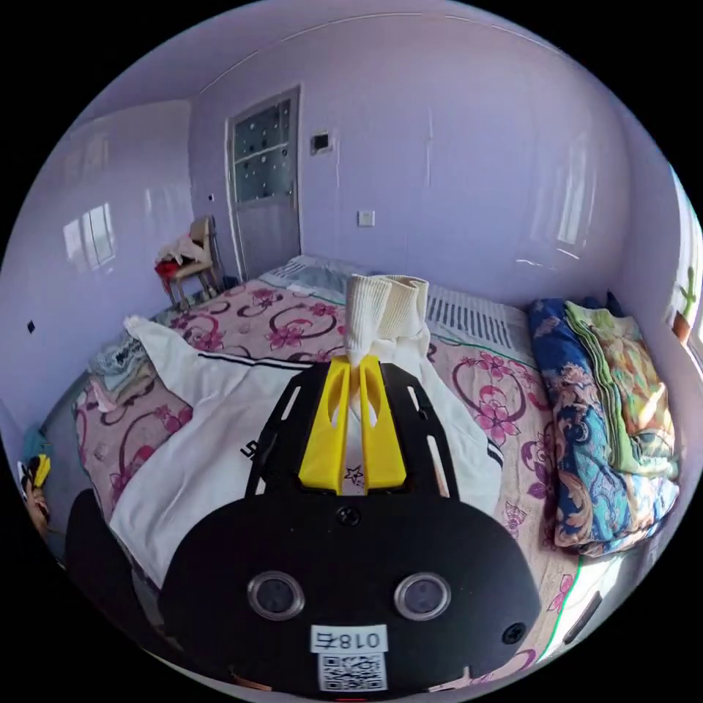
[request] Who's farther from the camera here, point (201, 249) or point (511, 205)?
[reply] Point (201, 249), by depth.
[request] Who's farther from the camera here, point (257, 225) or point (351, 179)?
[reply] Point (257, 225), by depth.
[request] Who's farther from the camera here, point (468, 305) or point (190, 449)?
[reply] Point (468, 305), by depth.
[request] Distance of point (233, 487) from the lens? Roughly is fine.
[reply] 28 cm from the camera.
